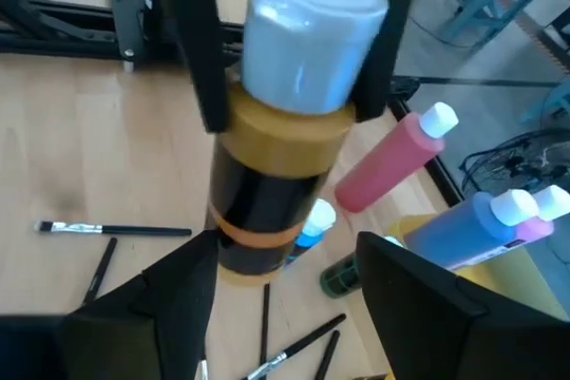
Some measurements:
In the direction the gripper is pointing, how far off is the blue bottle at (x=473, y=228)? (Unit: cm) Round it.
18 centimeters.

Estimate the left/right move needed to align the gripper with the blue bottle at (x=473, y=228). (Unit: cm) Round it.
Right by 18 centimeters.

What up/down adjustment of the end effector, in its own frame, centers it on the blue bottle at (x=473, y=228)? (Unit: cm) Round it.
Down by 9 centimeters.

